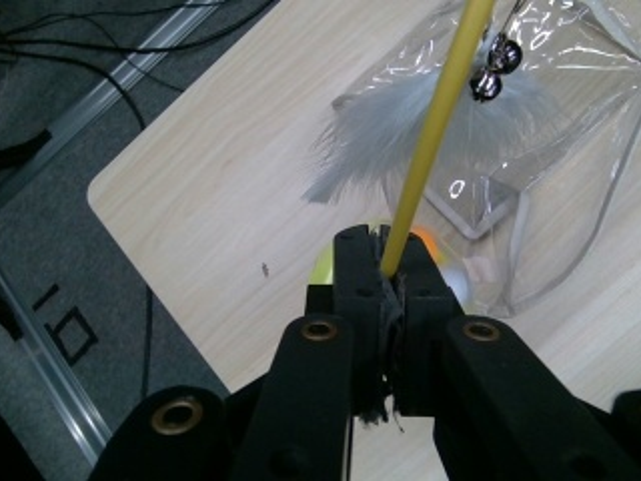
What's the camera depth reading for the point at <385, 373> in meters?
0.09 metres
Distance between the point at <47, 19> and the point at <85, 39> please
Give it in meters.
0.15 metres
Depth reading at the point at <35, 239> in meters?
1.24 metres
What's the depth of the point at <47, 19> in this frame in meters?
1.32 metres
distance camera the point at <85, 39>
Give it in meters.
1.28 metres
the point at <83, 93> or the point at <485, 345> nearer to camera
the point at <485, 345>
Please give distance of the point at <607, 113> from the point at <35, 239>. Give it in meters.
1.37 metres
